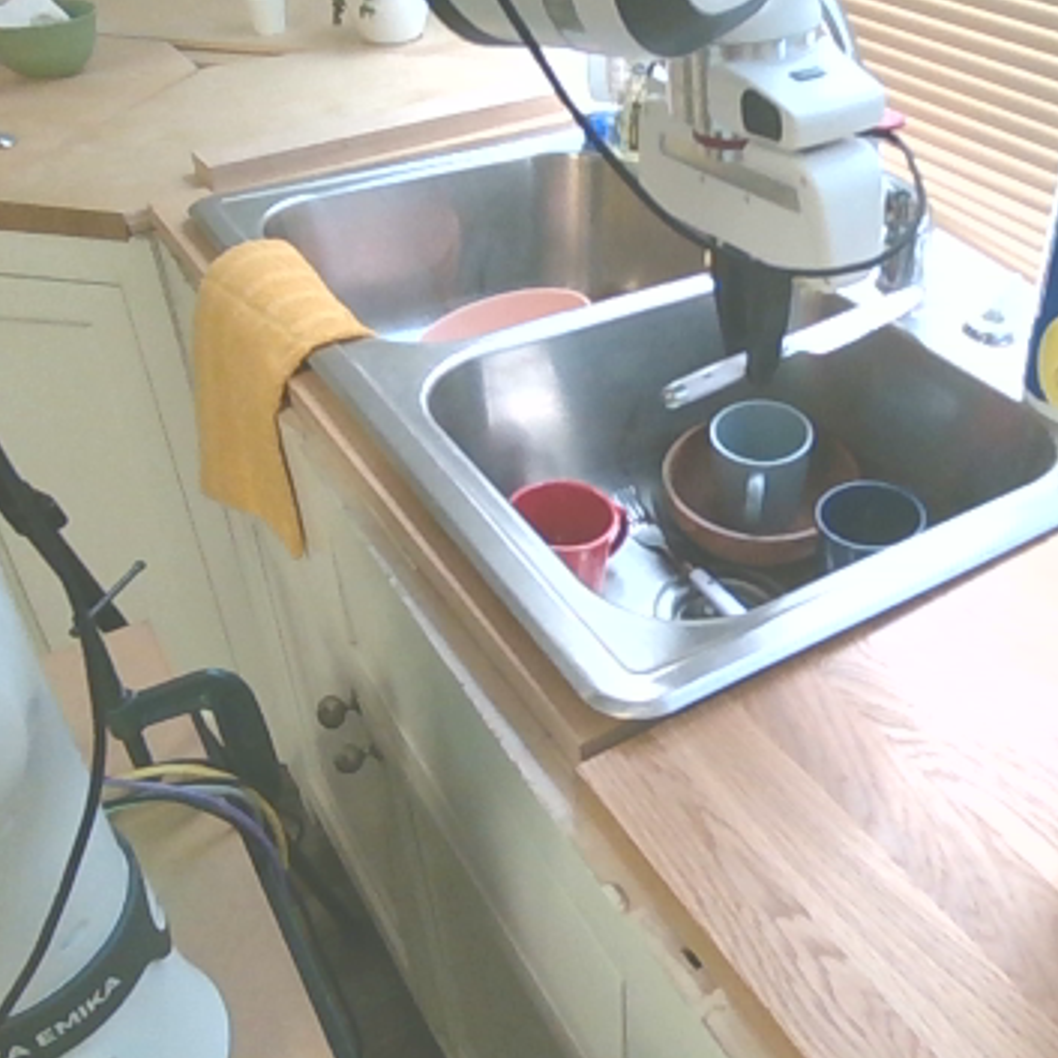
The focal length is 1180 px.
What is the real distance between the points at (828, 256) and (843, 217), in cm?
2.2
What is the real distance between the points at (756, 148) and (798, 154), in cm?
3.2
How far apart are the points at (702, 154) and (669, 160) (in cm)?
3.6
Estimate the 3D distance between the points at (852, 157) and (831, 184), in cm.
2.0
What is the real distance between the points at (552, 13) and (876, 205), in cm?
19.3
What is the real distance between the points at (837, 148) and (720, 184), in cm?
9.9
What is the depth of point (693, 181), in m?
0.716
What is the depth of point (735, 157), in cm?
67.3
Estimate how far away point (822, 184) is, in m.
0.604
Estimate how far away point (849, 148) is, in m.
0.612
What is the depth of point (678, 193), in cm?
73.6
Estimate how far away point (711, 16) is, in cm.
54.1
